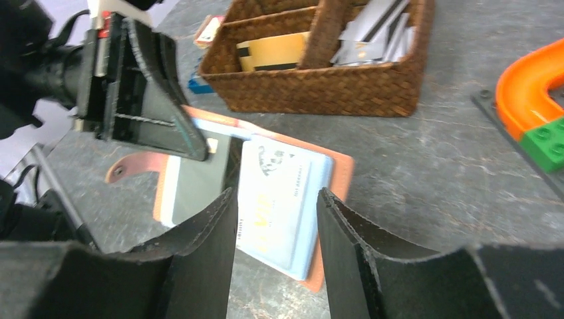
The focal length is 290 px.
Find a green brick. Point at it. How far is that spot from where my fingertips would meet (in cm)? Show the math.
Where the fingertips would meet: at (277, 192), depth ≈ 15.0 cm
Green brick: at (541, 143), depth ≈ 21.9 cm
Ahead = object depth - fingertip depth = 21.9 - 15.0 = 6.9 cm
Right of the fingertips ≈ 20.2 cm
Down from the fingertips ≈ -3.0 cm
Straight-line distance = √(ahead² + right² + down²) = √(6.9² + 20.2² + (-3.0)²) = 21.6 cm
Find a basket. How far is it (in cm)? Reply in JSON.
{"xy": [372, 90], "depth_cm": 28.3}
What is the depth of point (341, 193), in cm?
19.1
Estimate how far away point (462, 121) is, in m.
0.28
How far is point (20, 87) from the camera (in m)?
0.26
